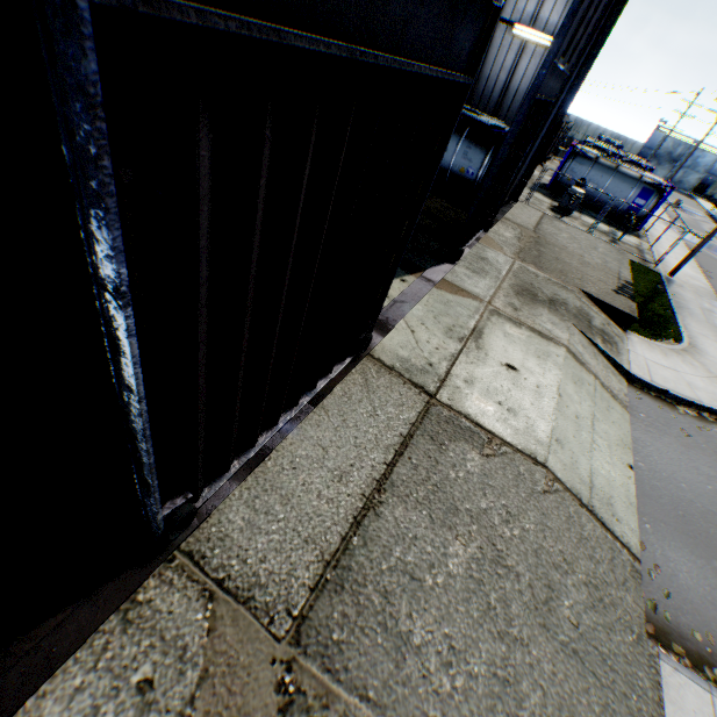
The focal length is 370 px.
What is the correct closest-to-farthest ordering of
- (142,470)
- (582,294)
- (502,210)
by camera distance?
1. (142,470)
2. (582,294)
3. (502,210)

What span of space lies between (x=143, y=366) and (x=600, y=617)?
6.39 m

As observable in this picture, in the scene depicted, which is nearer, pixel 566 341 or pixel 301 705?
pixel 301 705

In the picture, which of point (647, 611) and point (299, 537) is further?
point (647, 611)

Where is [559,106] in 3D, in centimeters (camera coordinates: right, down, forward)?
(843, -1056, 1564)

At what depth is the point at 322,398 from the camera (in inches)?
236

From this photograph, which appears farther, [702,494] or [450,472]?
[702,494]

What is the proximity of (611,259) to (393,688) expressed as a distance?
18898 millimetres

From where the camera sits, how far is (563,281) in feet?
42.8

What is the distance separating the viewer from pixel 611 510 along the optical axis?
266 inches

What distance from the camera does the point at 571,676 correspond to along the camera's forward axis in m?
4.32

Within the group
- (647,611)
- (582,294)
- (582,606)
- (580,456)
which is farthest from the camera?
(582,294)

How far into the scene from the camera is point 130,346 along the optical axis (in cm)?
205

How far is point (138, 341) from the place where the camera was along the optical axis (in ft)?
7.27

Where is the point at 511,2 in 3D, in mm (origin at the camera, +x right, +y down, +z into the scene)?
(6116, -14154, 14893)

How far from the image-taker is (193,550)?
400cm

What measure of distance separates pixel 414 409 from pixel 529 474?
7.07ft

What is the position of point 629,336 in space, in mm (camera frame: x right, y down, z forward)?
(9155, -731, 12559)

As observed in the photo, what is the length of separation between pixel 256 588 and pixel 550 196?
29.1 metres

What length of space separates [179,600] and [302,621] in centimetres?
125

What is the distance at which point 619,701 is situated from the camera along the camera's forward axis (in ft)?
14.5

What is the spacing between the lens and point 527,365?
27.9 feet

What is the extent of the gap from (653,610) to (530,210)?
18.0 meters
